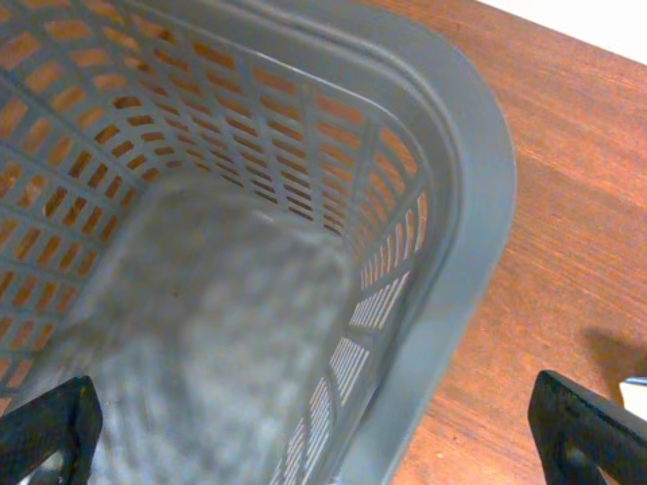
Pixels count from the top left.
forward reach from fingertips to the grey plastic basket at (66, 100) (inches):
9.5
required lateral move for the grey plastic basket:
left
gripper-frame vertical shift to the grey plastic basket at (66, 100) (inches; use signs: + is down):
-1.1
